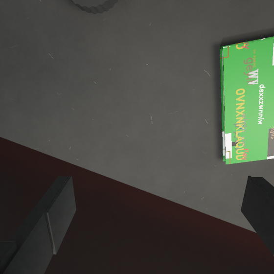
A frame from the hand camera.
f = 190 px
the camera and the surface at 8,162 more than 500 millimetres apart?
[A] Yes
[B] No
A
If I'm looking through this camera, how far away is the surface at 203,234?
[A] 1213 millimetres
[B] 718 millimetres
[C] 425 millimetres
B
Identify whichever of the surface at 20,56 and the surface at 14,196 lies farther from the camera.
[A] the surface at 20,56
[B] the surface at 14,196
B
How far does the surface at 165,129 lie from the point of view of this shot?
[A] 126 millimetres
[B] 215 millimetres
B
Please estimate how far the surface at 121,109 lies from the surface at 20,56.
[A] 118 millimetres
[B] 193 millimetres
A
How far is the surface at 121,109 from where the picture was taken?
[A] 117 millimetres
[B] 210 millimetres
B
What distance separates the surface at 234,195 from the camera?
[A] 130 millimetres
[B] 445 millimetres
[C] 240 millimetres
[D] 70 millimetres
C
